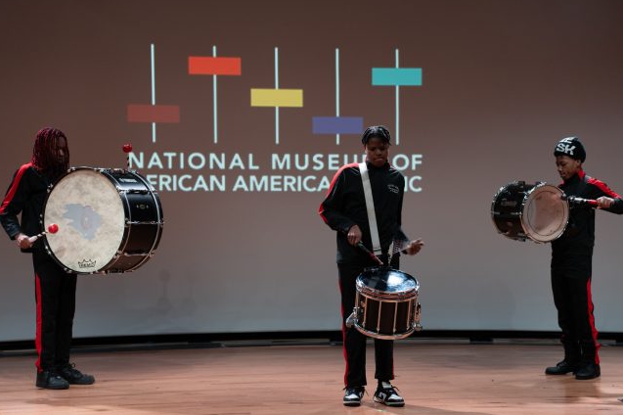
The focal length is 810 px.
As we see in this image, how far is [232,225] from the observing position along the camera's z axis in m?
6.78

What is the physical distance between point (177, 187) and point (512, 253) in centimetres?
293

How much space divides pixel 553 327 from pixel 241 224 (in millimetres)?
2832

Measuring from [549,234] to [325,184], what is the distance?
2.20m

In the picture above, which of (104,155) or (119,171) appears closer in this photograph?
(119,171)

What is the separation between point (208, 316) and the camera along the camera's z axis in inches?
267

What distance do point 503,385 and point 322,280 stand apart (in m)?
2.20

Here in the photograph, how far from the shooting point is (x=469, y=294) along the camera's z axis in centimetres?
701

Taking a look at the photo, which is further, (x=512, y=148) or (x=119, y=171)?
(x=512, y=148)

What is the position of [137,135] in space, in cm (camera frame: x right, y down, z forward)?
(-141, -58, 657)

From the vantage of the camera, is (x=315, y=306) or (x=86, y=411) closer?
(x=86, y=411)

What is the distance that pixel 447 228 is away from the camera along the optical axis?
6.98 meters

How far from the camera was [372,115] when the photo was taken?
22.5 ft

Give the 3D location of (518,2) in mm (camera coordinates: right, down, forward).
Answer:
(1777, -1756, 6960)

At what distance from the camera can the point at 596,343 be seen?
532 centimetres

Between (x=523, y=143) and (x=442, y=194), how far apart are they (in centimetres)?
83

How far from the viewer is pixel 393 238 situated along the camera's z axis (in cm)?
440

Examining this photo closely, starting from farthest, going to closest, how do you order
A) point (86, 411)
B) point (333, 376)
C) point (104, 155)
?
point (104, 155) → point (333, 376) → point (86, 411)

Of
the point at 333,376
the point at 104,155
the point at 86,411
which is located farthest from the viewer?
the point at 104,155

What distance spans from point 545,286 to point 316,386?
2844mm

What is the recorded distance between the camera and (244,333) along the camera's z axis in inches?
267

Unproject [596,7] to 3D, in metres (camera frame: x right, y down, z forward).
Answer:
(2.45, -1.72, 7.01)

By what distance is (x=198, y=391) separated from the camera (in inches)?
192
